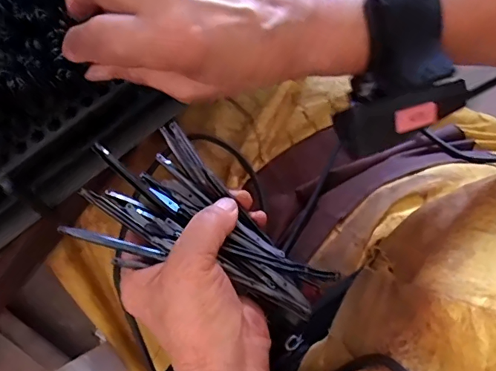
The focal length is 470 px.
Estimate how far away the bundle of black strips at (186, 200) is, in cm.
27.6
